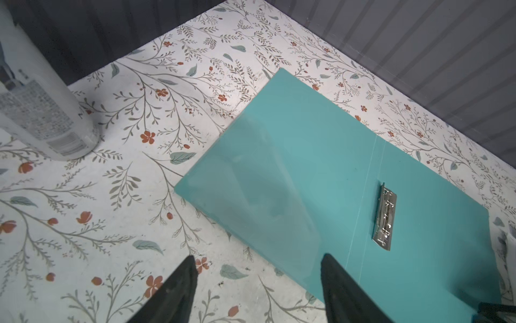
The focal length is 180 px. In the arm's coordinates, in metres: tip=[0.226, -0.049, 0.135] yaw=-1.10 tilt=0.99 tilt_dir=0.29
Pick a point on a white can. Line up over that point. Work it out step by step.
White can: pixel (43, 118)
Where the gripper would land: (225, 267)
Gap right in the image: about -0.170 m
Gap up in the image: about 0.105 m
Image right, in the arm's axes = (cos(yaw), sin(yaw)) = (cos(-1.10), sin(-1.10)) = (0.454, -0.891)
Image up, in the arm's axes = (-sin(yaw), cos(yaw)) = (0.891, 0.454)
Move = gap right * image right + gap up * image up = -0.170 * (0.454, -0.891) + 0.105 * (0.891, 0.454) = (0.016, 0.199) m
Target = tip + move = (0.226, -0.049) + (0.016, 0.199) = (0.242, 0.150) m
Distance to move = sqrt(0.016^2 + 0.199^2) = 0.200 m
Lined up to begin with (within 0.02 m)? 0.200 >= 0.02, so no
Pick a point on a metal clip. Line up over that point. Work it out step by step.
Metal clip: pixel (382, 237)
Where the gripper would land: (225, 267)
Gap right in the image: about 0.227 m
Gap up in the image: about 0.035 m
Image right, in the arm's axes = (cos(yaw), sin(yaw)) = (cos(-1.10), sin(-1.10)) = (0.454, -0.891)
Image up, in the arm's axes = (-sin(yaw), cos(yaw)) = (0.891, 0.454)
Move = gap right * image right + gap up * image up = 0.227 * (0.454, -0.891) + 0.035 * (0.891, 0.454) = (0.134, -0.186) m
Target = tip + move = (0.226, -0.049) + (0.134, -0.186) = (0.360, -0.235) m
Distance to move = sqrt(0.134^2 + (-0.186)^2) = 0.229 m
Lined up to begin with (within 0.02 m)? 0.229 >= 0.02, so no
